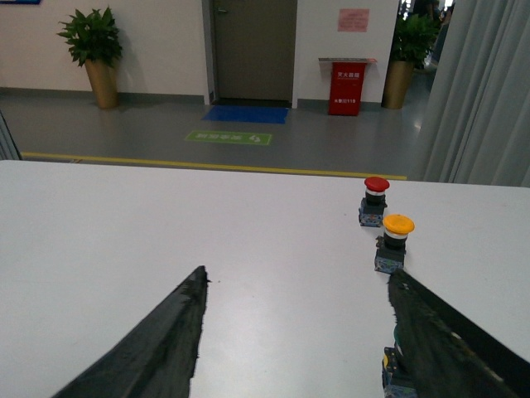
**How far does the arm still need to advance before the fingertips are even with the yellow button seen at 397,240 in centimeters? Tell me briefly.**
The axial distance from the jaws to the yellow button seen at 397,240 is 25.1 centimeters.

**How far does the arm still need to advance before the fingertips are even with the red-capped button seen at 374,200 in centimeters? Tell me briefly.**
The axial distance from the jaws to the red-capped button seen at 374,200 is 36.0 centimeters.

**Is the red-capped button seen at 374,200 located on the left relative to the gripper in this image?**
No.

